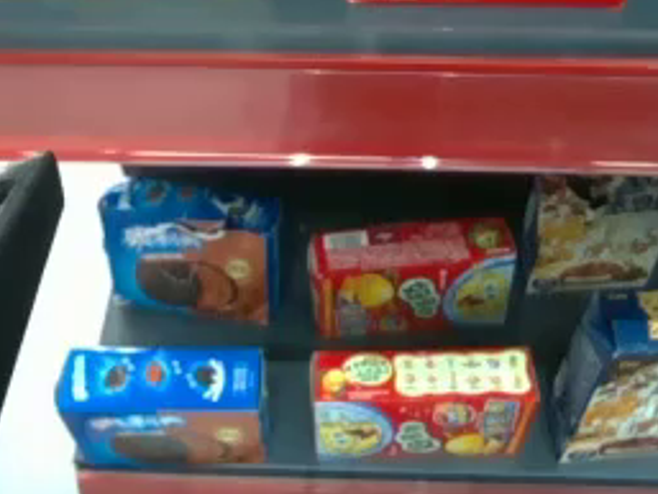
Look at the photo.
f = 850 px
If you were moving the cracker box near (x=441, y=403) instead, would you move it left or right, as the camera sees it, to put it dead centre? left
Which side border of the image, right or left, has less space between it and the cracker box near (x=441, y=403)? right
